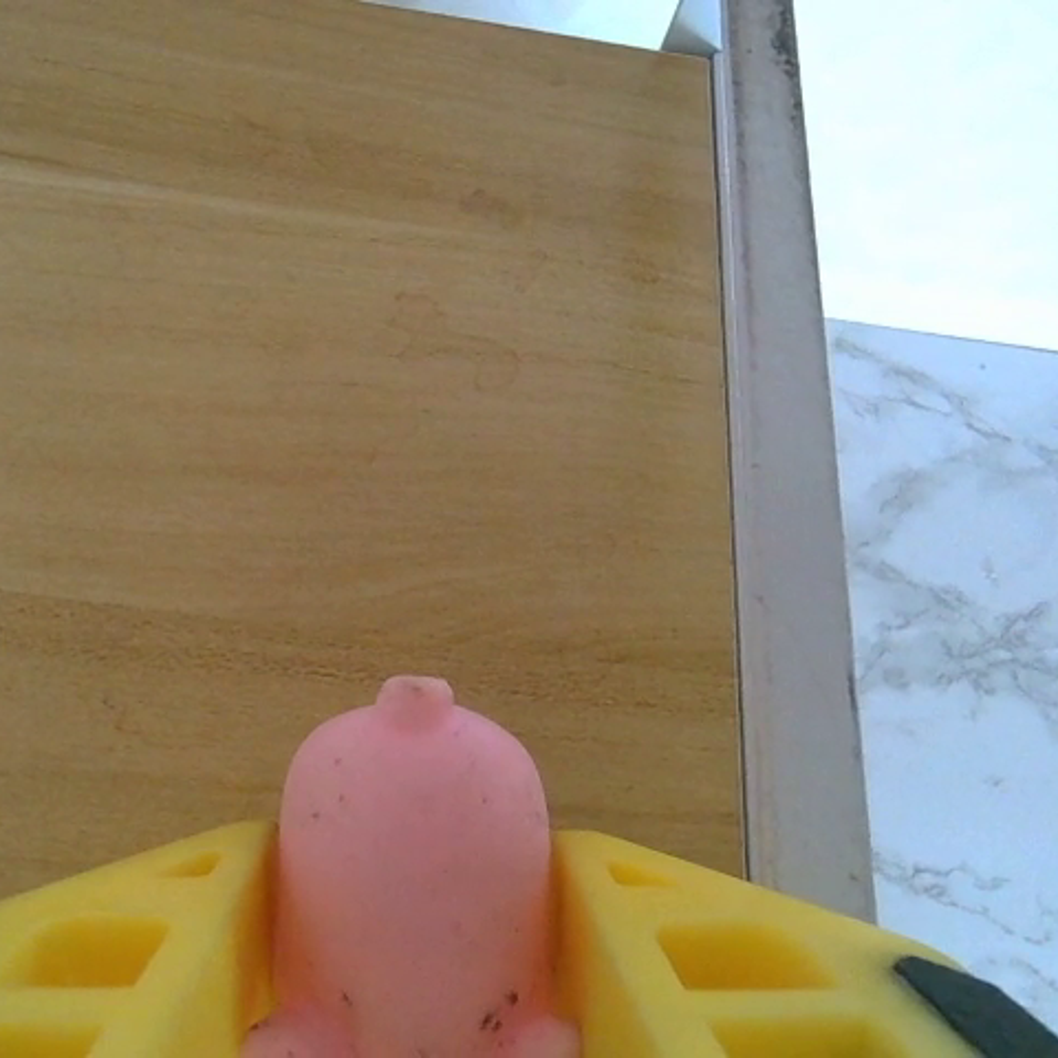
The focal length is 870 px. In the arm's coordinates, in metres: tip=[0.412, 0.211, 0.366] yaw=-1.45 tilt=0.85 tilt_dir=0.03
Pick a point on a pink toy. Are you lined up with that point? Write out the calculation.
Pink toy: pixel (415, 931)
Where the gripper would land if lowered vertically: (417, 871)
Offset right in the picture ≈ -0.002 m
Offset up in the picture ≈ -0.006 m
Picture right, in the arm's axes = (cos(yaw), sin(yaw)) = (cos(-1.45), sin(-1.45)) = (0.121, -0.993)
Picture up, in the arm's axes = (-sin(yaw), cos(yaw)) = (0.993, 0.121)
Move = offset right * picture right + offset up * picture up = -0.002 * (0.121, -0.993) + (-0.006) * (0.993, 0.121) = (-0.006, 0.001) m
New position = tip + move = (0.412, 0.211) + (-0.006, 0.001) = (0.406, 0.212) m
Distance to move = sqrt((-0.006)^2 + 0.001^2) = 0.006 m
Lined up (within 0.02 m)? 0.006 < 0.02, so yes
